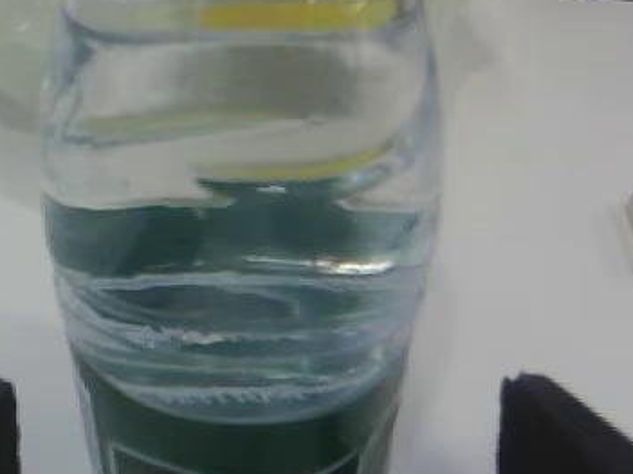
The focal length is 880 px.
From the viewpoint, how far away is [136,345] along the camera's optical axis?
0.396 feet

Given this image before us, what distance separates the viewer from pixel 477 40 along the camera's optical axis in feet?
1.221

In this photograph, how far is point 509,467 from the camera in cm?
11.8

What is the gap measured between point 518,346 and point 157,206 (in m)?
0.165

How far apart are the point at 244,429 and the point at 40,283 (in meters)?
0.143

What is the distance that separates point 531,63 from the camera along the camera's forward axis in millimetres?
362

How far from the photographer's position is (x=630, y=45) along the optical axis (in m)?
0.376

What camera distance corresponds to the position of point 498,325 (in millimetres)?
256

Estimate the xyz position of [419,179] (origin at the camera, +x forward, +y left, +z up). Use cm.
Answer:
(29.9, -3.4, 1.9)

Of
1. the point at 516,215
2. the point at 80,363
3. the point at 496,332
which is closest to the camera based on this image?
the point at 80,363

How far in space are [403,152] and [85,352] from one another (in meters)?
0.200

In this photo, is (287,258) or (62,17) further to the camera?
(62,17)

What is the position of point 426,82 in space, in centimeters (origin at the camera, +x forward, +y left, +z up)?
(34.6, -4.2, 6.0)

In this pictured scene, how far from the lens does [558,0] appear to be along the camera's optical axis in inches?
15.81

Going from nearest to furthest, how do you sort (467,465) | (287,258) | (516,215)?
(287,258), (467,465), (516,215)

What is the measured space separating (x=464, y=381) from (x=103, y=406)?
12.7 cm

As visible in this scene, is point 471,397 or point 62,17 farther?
point 62,17

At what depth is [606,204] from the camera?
299 mm

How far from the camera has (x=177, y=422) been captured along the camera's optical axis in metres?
0.129

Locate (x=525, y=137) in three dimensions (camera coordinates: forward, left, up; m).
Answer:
(0.323, -0.074, 0.036)

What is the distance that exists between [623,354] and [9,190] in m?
0.191

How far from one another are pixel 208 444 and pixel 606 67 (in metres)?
0.284

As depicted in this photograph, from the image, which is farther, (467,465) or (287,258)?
(467,465)
